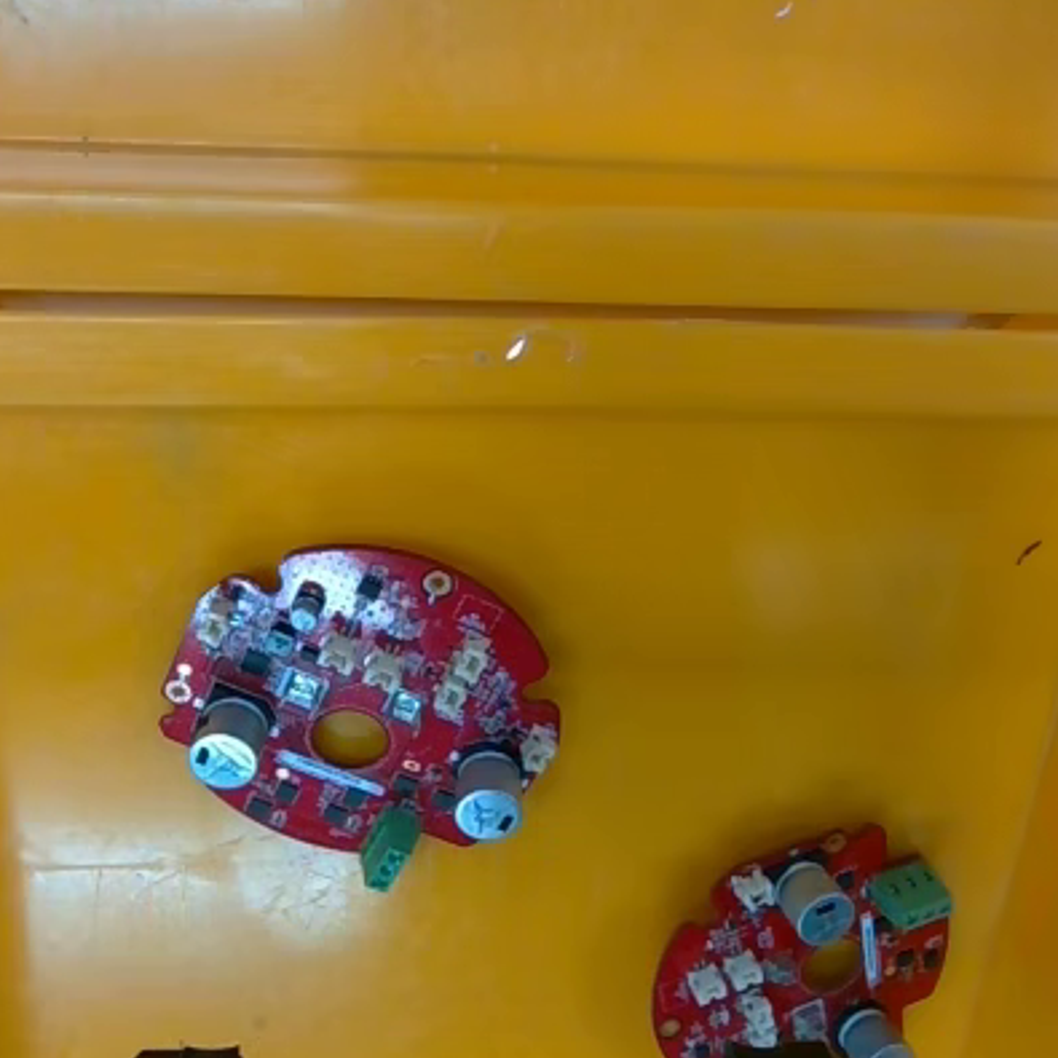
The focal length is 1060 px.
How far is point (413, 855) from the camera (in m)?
0.279
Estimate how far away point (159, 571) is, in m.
0.244
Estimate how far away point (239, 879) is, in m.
0.279
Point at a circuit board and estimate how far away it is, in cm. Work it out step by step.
Position in the image: (893, 938)
Edges: (653, 1003), (948, 905)
Apparent span = √((948 - 653)² + (1003 - 905)²) = 311 px
Real span ≈ 8.4 cm
Depth = focal length · real span / apparent span = 1060 · 8.4 / 311 = 28.6 cm
